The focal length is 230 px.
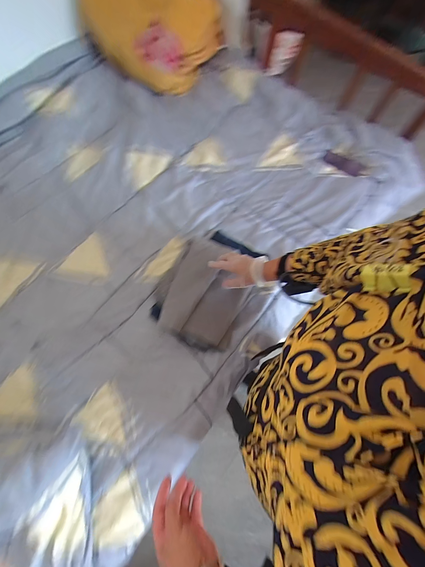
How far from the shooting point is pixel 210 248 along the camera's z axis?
735 mm

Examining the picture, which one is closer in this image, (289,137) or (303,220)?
(303,220)

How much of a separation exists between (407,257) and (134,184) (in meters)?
0.863

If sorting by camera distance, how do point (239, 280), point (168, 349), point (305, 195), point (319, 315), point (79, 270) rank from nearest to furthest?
1. point (319, 315)
2. point (239, 280)
3. point (168, 349)
4. point (79, 270)
5. point (305, 195)

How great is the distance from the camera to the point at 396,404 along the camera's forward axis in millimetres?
154

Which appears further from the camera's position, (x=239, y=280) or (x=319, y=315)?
(x=239, y=280)

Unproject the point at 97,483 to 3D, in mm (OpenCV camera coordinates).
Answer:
(-283, 491, 573)

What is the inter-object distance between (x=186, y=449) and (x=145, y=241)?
0.629 meters

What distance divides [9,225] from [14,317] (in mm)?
318

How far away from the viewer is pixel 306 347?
228mm

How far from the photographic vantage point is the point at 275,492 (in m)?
0.210

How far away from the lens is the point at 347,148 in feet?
2.881

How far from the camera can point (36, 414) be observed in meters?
0.620

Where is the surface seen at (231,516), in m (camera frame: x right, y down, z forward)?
(0.083, 1.038, 1.039)

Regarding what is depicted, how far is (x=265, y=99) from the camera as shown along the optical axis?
38.29 inches

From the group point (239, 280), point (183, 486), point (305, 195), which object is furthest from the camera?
point (305, 195)

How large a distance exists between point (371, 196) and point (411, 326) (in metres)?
0.844

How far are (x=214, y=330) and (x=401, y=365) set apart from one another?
1.762 ft

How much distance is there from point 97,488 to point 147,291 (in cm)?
51.4

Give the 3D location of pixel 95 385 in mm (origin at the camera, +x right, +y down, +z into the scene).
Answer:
(-326, 284, 652)

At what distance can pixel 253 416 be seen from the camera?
0.342 meters

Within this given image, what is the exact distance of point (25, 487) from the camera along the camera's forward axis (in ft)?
1.595

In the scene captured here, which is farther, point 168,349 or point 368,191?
point 368,191
